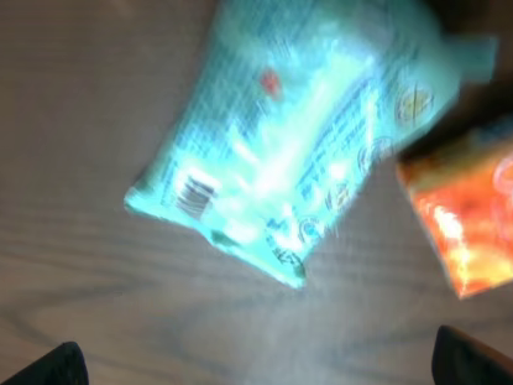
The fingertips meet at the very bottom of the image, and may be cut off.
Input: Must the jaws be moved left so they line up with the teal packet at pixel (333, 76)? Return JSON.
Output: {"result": false}
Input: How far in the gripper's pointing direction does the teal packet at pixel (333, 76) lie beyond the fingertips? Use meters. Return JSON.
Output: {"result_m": 0.046}
